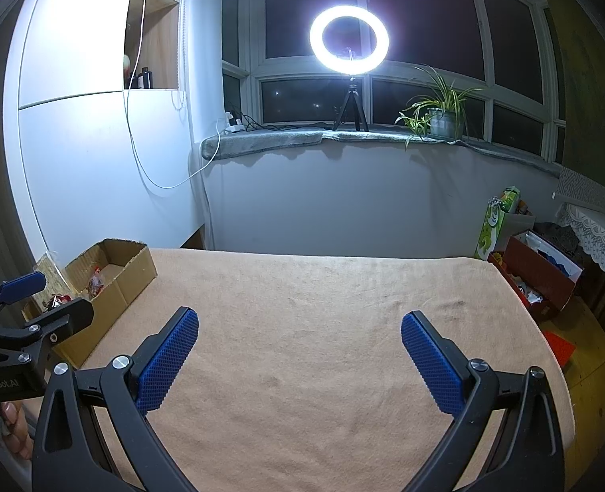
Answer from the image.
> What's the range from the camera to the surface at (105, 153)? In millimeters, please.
404 mm
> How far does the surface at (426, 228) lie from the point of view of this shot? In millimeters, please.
828 mm
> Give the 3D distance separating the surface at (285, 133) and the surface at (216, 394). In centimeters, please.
73.3 cm
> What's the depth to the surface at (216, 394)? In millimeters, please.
217 mm
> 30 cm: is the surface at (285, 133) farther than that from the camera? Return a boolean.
true
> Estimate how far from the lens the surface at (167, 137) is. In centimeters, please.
63.2 cm
